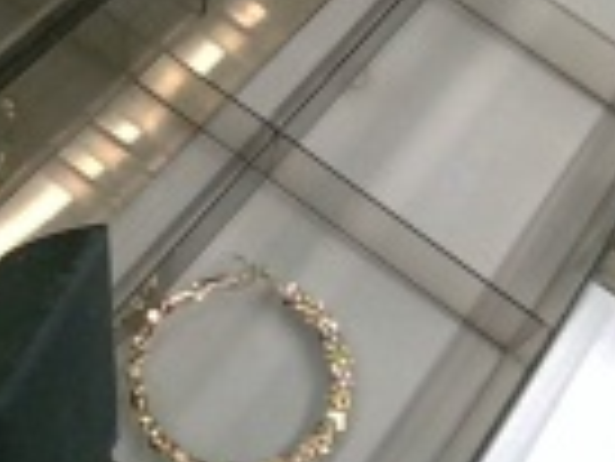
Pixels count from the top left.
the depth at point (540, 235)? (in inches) 8.7 inches
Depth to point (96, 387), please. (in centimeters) 9.3 centimeters
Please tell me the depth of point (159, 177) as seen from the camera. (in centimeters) 21.2 centimeters
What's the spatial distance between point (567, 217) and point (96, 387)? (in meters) 0.155 meters
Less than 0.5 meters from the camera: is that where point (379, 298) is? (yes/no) Yes
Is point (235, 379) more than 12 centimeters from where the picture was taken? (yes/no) Yes
